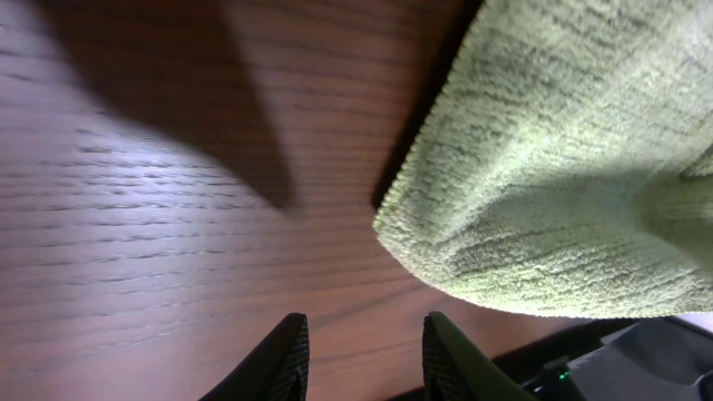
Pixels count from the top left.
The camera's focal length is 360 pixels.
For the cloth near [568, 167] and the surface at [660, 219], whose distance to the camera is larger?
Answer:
The surface at [660, 219]
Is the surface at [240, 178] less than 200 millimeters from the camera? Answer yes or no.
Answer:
Yes
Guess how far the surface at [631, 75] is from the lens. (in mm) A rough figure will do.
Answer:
111 millimeters
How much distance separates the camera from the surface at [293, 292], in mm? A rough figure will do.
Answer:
137 millimeters
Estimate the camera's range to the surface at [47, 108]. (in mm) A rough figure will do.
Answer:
64 millimeters
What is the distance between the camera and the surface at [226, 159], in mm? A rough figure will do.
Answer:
85 millimeters
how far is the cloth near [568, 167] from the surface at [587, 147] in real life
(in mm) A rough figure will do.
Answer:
10 millimeters
